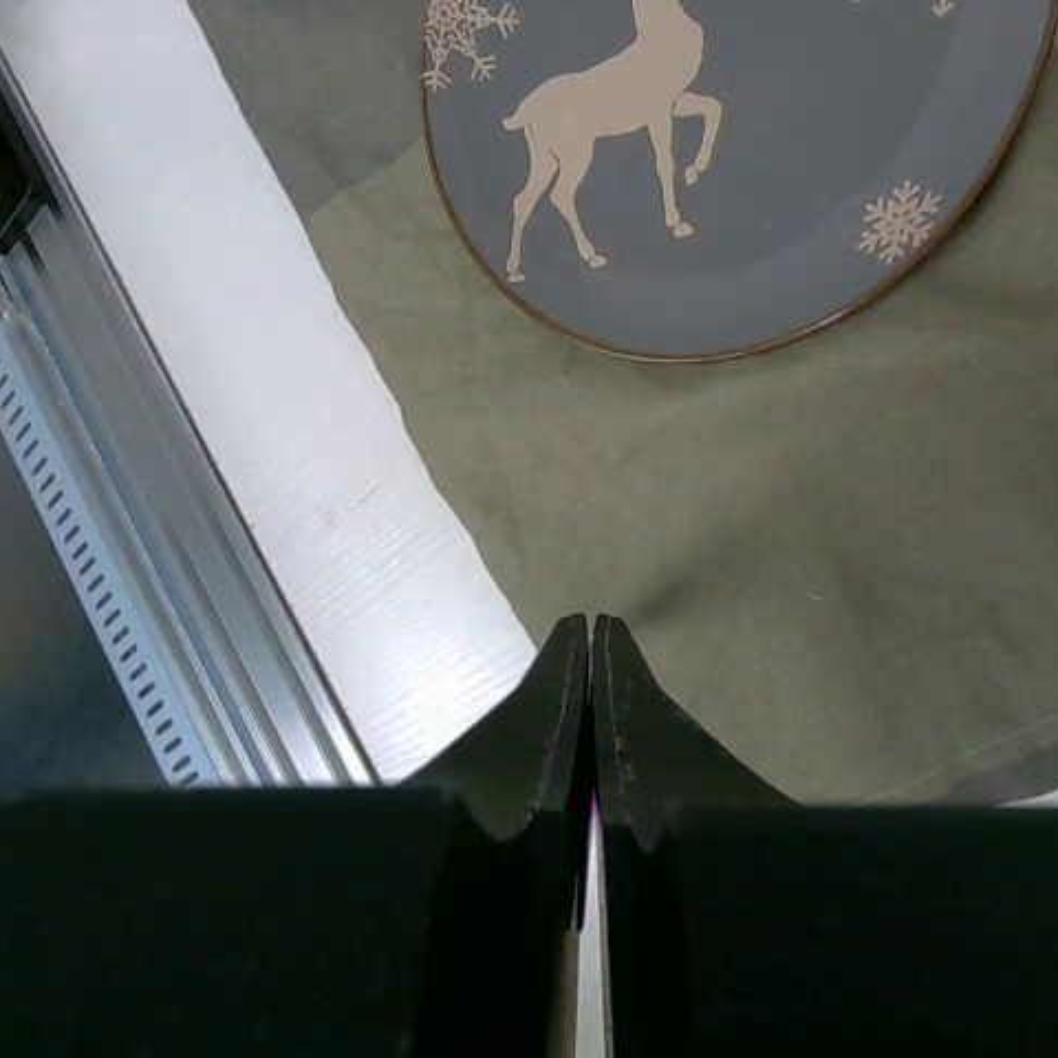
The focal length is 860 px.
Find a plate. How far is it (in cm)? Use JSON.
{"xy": [686, 177], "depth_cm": 29.5}
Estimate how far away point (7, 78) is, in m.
0.46
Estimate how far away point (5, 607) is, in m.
0.50
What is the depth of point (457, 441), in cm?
34.1
